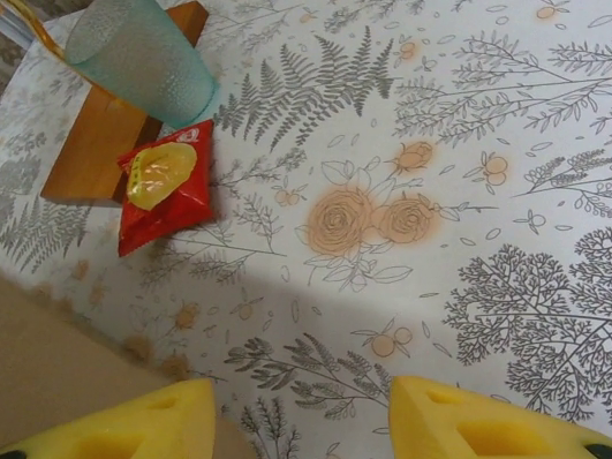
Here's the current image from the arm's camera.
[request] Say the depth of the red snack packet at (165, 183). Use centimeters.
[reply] It's roughly 31.6 centimeters from the lens.
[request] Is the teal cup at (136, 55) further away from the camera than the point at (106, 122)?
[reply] Nope.
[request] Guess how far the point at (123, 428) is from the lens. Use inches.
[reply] 2.7 inches, roughly.
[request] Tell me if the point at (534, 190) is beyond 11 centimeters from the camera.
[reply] Yep.
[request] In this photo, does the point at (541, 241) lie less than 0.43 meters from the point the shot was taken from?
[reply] Yep.
